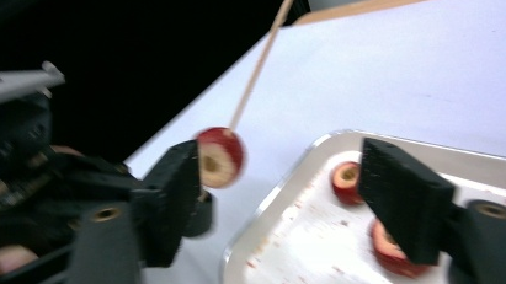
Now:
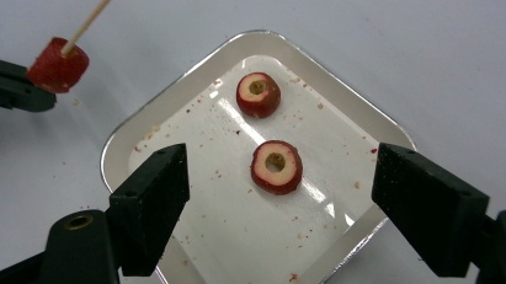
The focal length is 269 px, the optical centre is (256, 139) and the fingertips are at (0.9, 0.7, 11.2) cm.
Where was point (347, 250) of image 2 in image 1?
out of view
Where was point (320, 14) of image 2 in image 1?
[383, 106]
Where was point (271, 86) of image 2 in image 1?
[360, 169]
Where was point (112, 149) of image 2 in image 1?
[230, 265]
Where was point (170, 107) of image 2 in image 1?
[274, 219]
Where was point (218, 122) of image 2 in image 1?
[322, 219]
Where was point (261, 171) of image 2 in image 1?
[385, 247]
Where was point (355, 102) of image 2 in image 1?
[457, 158]
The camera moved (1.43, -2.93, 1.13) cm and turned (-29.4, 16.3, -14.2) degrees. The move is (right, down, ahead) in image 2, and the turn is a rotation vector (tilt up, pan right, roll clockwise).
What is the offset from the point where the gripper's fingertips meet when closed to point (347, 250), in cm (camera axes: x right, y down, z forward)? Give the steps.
Match in image 1: out of view, so can't triangulate
Depth by eye ≈ 13.1 cm
Right of the camera = (x − centre x) × depth ÷ focal length = (347 − 256) × 13.1 ÷ 269 = 4.4 cm
Down from the camera = (y − centre y) × depth ÷ focal length = (250 − 139) × 13.1 ÷ 269 = 5.4 cm
From the fingertips = (right, down, depth) − fingertips = (4.4, 5.4, 13.1) − (0.9, 0.7, 11.2) = (3.5, 4.7, 1.9) cm
Would the fingertips close on that exact spot? no
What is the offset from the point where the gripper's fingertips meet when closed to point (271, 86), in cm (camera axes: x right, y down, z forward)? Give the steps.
Match in image 1: (360, 169)
Lens distortion: small
With the camera's turn undone = (360, 169) rotated by (29.4, -16.3, 14.2) degrees = (289, 44)
Shift in y = 44 − 86 = -42 px
Pixels from centre = 44 − 139 = -95 px
Depth = (focal length × move down − pixels from centre × move ahead) ÷ shift = (269 × (-2.93) − (-95) × 1.13) ÷ (-42) = (-788.17 − (-107.35)) ÷ (-42) = -680.82 ÷ (-42) = 16.2 cm
Right of the camera = (x − centre x) × depth ÷ focal length = (271 − 256) × 16.2 ÷ 269 = 0.9 cm
Down from the camera = (y − centre y) × depth ÷ focal length = (86 − 139) × 16.2 ÷ 269 = -3.2 cm
From the fingertips = (right, down, depth) − fingertips = (0.9, -3.2, 16.2) − (0.9, 0.7, 11.2) = (0.0, -3.9, 5.0) cm
Would the fingertips close on that exact spot? no
